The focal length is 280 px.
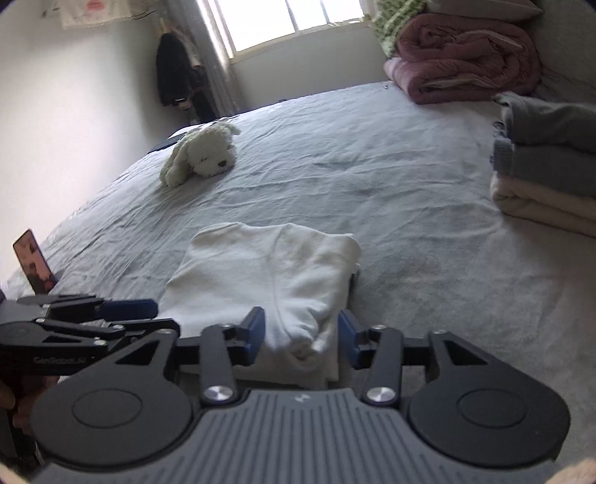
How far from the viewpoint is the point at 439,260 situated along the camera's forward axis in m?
0.231

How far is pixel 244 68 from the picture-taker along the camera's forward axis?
220.5 centimetres

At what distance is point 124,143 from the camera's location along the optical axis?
1.864m

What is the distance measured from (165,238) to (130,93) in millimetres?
2300

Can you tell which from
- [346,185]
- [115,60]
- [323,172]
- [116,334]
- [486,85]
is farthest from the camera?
[115,60]

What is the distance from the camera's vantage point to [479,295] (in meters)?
0.188

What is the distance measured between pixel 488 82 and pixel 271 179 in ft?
2.414

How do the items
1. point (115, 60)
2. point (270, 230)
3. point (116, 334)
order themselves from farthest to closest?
point (115, 60) → point (270, 230) → point (116, 334)

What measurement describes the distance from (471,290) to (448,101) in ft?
2.403

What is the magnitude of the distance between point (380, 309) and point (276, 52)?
8.528 ft

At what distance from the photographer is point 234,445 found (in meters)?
0.041

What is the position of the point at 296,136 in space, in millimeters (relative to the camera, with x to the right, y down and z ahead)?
(-8, -294, 696)

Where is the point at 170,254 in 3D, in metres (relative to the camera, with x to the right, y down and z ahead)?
(-0.193, 0.010, 0.383)

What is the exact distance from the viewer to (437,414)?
46 millimetres

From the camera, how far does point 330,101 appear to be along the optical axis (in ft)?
3.359

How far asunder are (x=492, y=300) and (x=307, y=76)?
2.514 metres

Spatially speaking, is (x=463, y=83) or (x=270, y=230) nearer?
(x=270, y=230)

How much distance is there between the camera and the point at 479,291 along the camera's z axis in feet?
0.625

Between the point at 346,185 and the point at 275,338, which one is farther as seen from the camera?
the point at 346,185

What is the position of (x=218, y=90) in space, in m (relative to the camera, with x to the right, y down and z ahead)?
(-0.774, -1.483, 2.248)

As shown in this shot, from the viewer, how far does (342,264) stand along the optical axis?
21.0 cm

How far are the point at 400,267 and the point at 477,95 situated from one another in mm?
756

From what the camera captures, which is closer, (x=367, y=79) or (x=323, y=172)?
(x=323, y=172)
